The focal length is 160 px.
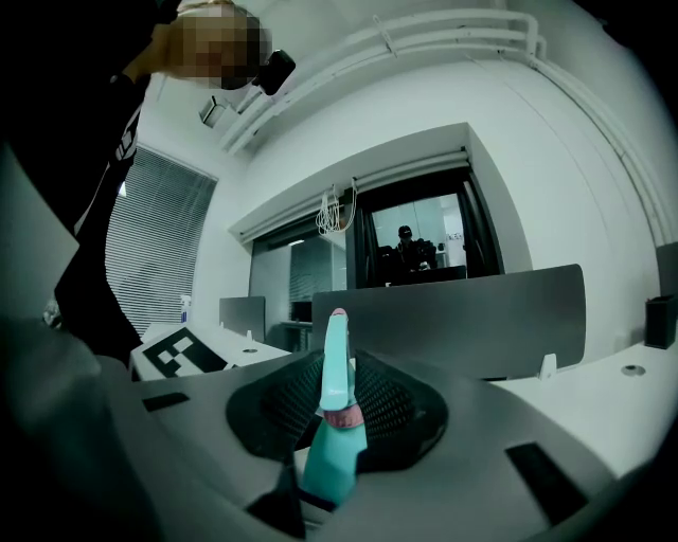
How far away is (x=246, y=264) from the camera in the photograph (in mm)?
1730

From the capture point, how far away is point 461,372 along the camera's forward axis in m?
0.287

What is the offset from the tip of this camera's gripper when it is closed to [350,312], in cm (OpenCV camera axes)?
(3.7, 6.9, 37.0)

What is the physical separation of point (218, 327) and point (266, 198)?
3.726ft

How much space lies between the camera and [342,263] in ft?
4.205

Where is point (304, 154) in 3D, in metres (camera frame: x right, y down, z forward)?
(-0.275, -0.916, 1.055)

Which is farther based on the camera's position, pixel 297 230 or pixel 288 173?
pixel 297 230

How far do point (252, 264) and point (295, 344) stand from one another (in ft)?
3.503

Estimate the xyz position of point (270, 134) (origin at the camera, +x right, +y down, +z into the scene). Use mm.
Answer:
(-921, -1828, 1635)

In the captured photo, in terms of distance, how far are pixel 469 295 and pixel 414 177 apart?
2.640 feet

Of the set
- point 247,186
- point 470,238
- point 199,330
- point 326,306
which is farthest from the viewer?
point 247,186

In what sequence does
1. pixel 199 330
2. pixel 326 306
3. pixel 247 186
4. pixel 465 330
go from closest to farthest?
pixel 465 330 → pixel 326 306 → pixel 199 330 → pixel 247 186

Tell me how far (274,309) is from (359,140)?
5.635 ft

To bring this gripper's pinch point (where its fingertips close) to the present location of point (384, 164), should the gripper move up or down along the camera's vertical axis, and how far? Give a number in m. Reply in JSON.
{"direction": "up", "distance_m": 0.697}

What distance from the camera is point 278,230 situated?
1.612 meters

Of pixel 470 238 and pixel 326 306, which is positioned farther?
pixel 470 238

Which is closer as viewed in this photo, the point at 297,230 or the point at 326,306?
the point at 326,306

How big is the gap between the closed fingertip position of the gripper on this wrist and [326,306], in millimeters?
428

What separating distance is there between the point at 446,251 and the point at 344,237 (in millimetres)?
672

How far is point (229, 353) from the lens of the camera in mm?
559

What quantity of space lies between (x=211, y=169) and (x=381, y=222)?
1979mm

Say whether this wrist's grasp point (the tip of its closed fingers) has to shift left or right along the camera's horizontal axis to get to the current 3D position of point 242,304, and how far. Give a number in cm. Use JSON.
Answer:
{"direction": "left", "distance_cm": 60.7}

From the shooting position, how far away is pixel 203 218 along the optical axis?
132.5 centimetres

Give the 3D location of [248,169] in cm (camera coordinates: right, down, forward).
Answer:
(-117.9, -132.4, 168.6)

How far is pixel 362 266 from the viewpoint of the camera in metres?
0.962

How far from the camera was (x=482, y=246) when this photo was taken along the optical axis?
25.98 inches

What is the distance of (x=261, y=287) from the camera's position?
1.733m
